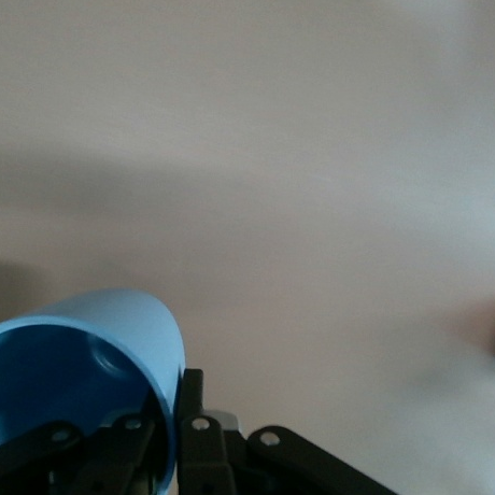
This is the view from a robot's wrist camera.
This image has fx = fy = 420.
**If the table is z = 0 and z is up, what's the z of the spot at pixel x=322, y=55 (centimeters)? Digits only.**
0

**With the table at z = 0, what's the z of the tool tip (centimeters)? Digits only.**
14

